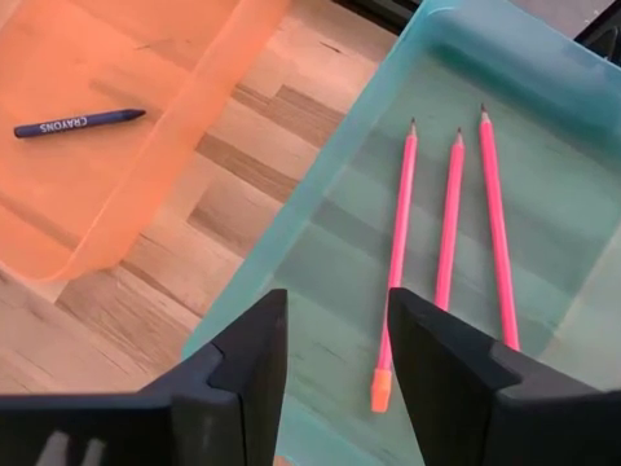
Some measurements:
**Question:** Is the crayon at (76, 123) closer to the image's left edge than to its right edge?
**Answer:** yes

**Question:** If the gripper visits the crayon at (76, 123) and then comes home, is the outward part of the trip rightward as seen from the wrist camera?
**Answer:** no

